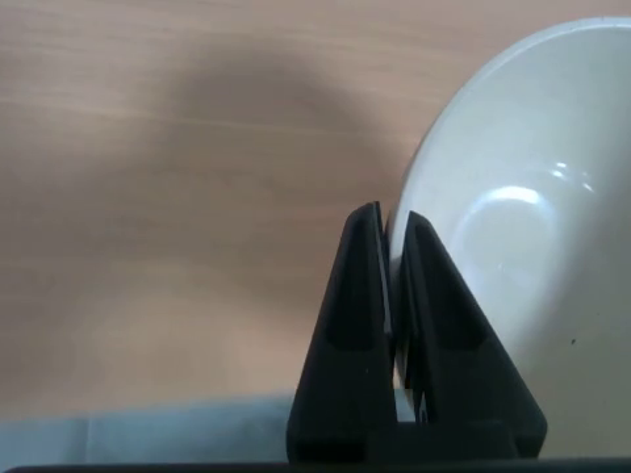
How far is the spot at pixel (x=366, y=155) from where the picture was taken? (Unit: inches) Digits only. 9.3
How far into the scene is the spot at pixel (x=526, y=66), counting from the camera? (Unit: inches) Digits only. 4.7
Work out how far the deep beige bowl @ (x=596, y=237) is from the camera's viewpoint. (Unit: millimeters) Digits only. 161
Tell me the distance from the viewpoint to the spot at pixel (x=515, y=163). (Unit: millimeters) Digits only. 153
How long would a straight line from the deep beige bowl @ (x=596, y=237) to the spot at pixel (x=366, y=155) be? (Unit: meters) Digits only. 0.120
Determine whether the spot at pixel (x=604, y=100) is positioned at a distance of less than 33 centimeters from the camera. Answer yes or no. yes
